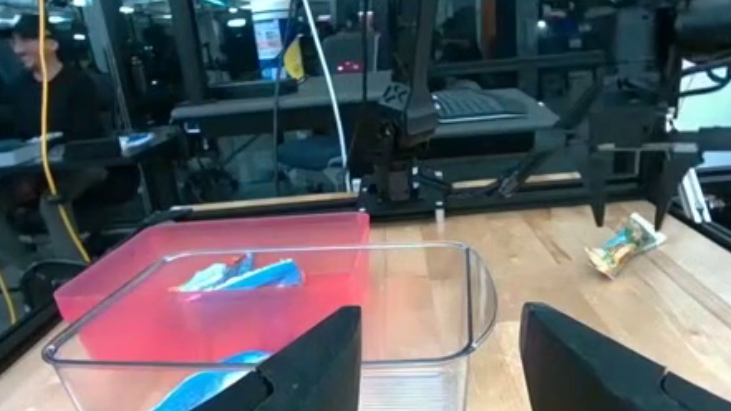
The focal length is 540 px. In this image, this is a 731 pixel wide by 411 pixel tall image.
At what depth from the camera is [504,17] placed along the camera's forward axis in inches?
126.58

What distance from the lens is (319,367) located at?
0.247 ft

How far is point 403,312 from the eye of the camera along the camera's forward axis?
510mm

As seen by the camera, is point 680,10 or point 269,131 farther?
point 269,131

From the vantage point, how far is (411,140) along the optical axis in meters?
0.715

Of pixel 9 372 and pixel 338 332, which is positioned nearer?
pixel 338 332

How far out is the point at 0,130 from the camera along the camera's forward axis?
11.418 ft

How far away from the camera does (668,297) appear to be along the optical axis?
1.602ft

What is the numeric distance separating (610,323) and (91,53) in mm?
3589

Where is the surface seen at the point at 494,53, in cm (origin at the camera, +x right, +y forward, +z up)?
(78.7, 326.8, 91.4)

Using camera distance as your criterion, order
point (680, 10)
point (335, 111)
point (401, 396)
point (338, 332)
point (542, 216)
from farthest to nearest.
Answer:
1. point (335, 111)
2. point (542, 216)
3. point (680, 10)
4. point (401, 396)
5. point (338, 332)

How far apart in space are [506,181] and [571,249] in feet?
0.557

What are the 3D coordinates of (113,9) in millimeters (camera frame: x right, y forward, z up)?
(-1456, 3255, 1135)

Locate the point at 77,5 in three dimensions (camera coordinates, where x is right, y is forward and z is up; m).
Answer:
(-1.704, 3.335, 1.179)

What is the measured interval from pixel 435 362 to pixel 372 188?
0.569 meters

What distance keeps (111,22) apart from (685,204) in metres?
3.366

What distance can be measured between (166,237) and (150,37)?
9.920 ft

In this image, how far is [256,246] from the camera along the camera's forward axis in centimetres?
61.2

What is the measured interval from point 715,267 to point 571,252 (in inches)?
5.77

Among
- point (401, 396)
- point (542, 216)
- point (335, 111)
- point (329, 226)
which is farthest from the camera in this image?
point (335, 111)

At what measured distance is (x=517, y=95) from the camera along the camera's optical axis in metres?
1.306

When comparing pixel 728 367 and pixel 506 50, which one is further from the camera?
pixel 506 50

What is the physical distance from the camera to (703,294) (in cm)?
48.6
